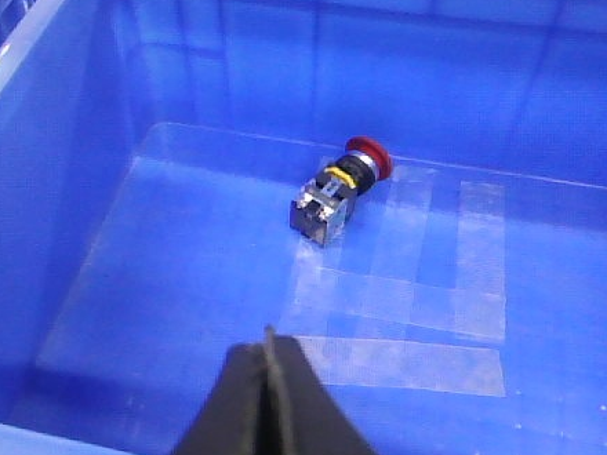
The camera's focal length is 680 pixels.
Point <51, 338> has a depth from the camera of 41.4 cm.
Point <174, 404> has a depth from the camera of 39.6 cm.
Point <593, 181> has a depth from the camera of 49.9 cm.
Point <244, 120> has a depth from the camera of 51.3 cm.
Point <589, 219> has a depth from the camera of 48.7 cm.
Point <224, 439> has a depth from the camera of 8.2 cm.
